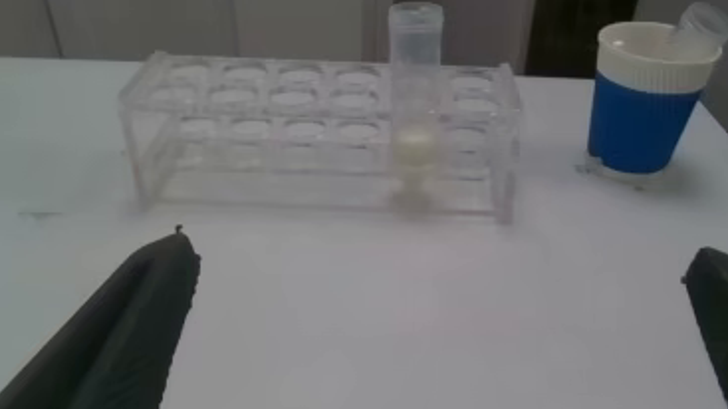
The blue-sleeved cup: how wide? 6.5 cm
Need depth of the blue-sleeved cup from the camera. 39.4 cm
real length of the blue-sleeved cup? 10.4 cm
